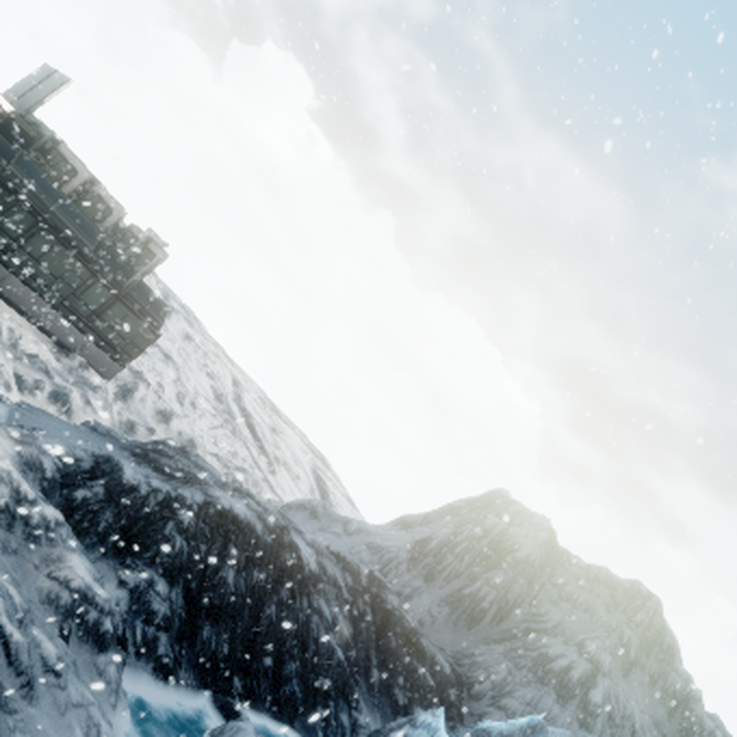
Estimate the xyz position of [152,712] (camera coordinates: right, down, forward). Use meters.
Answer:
(-3.59, 5.85, 12.35)

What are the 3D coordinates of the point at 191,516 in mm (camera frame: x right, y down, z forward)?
(-3863, 3333, 16104)

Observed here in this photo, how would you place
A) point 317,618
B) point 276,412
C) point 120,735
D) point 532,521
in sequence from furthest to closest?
point 276,412
point 532,521
point 317,618
point 120,735

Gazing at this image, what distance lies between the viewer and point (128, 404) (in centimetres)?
2872

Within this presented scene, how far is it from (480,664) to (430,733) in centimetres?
1699

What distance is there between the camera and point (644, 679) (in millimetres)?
33272

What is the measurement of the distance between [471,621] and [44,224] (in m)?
24.0

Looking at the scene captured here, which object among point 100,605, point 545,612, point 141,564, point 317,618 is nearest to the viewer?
point 100,605

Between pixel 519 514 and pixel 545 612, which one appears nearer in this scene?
pixel 545 612

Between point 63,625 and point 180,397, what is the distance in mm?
27772

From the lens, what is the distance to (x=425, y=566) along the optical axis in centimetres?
3428

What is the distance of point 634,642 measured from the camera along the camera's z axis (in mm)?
33286

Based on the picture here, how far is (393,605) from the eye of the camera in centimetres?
2582

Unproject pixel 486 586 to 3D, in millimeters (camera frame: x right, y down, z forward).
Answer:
(5856, 10525, 33288)

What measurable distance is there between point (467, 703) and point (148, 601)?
56.3ft

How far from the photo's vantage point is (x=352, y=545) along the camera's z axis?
35.9 meters

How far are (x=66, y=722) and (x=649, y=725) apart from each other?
3074 cm

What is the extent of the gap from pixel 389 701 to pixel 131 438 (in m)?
12.6

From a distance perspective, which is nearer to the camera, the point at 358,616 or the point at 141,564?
the point at 141,564

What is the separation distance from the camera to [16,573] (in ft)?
34.4

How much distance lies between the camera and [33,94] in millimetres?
27526

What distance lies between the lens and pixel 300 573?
19.8 metres

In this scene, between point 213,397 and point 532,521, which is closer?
point 532,521
